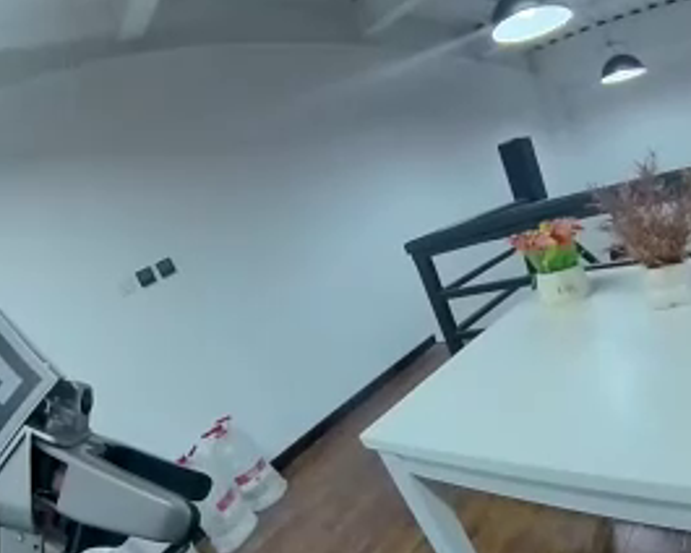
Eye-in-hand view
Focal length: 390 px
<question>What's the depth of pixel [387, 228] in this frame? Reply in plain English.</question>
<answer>I'd say 358 centimetres.</answer>
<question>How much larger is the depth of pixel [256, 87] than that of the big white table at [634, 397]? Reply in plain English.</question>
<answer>Pixel [256, 87] is farther by 266 centimetres.</answer>
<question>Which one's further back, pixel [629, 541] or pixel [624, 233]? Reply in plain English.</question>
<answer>That's pixel [629, 541].</answer>
